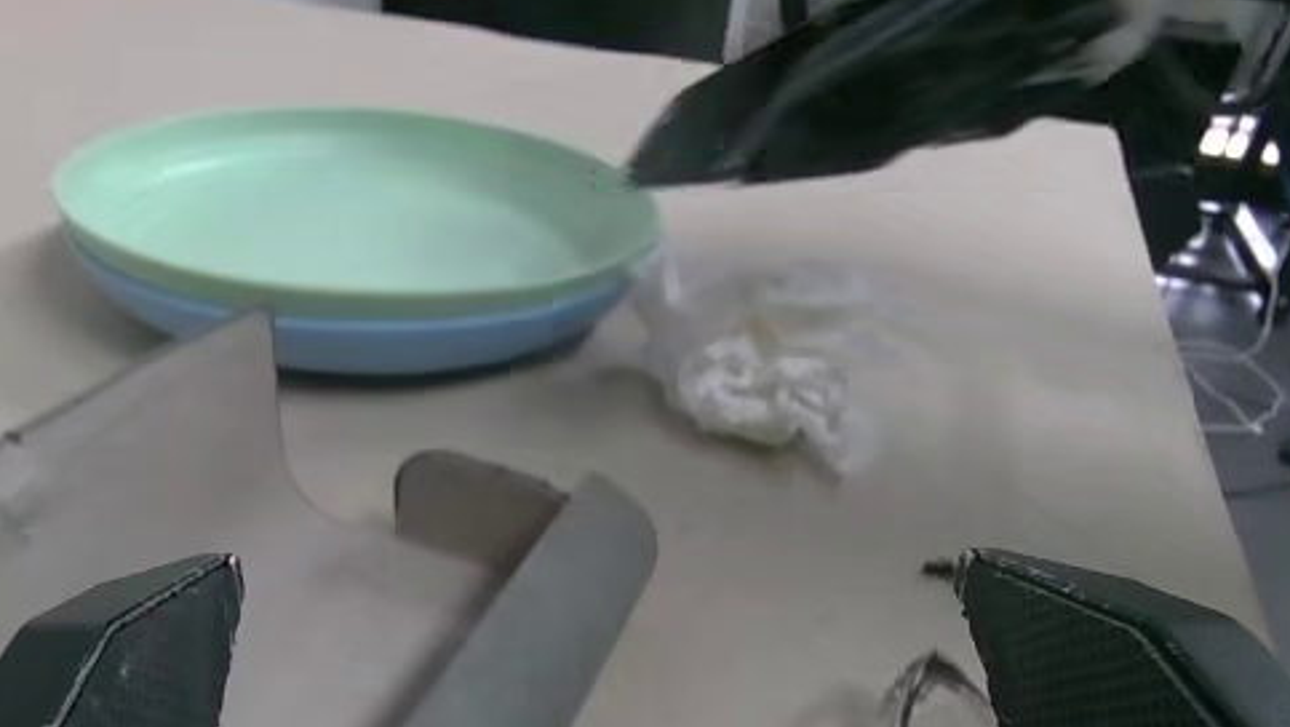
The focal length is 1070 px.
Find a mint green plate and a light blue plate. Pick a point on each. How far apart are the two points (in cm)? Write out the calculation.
Mint green plate: at (538, 225), depth ≈ 37.8 cm
Light blue plate: at (340, 346), depth ≈ 27.8 cm
Gap across the image ≈ 7.9 cm
Depth gap = 37.8 − 27.8 = 10.0 cm
Total distance = √(gap across the image² + depth gap²) = √(7.9² + 10.0²) = 12.7 cm
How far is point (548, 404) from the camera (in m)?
0.30
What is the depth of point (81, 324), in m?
0.32
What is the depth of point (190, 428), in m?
0.21
